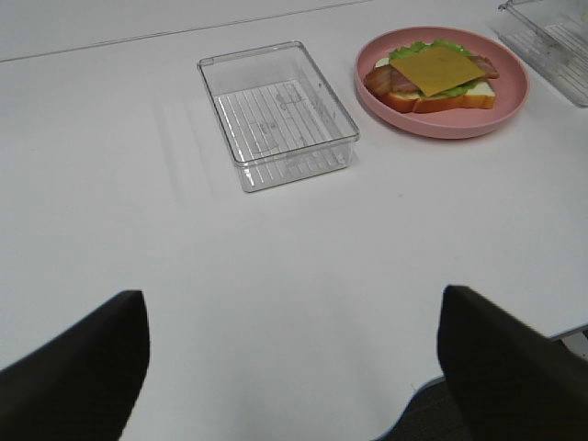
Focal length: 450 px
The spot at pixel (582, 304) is 0.0 cm above the table.
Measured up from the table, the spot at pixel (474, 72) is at 3.4 cm.
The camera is 35.6 cm above the table.
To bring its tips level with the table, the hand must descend 24.4 cm.
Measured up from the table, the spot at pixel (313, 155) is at 3.1 cm.
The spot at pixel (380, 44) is 2.3 cm above the table.
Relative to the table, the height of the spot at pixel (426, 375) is 0.0 cm.
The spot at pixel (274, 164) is 3.2 cm above the table.
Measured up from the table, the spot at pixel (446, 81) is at 3.3 cm.
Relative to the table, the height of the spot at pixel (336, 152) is 2.7 cm.
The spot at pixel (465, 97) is 2.0 cm above the table.
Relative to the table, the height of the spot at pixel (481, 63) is 3.1 cm.
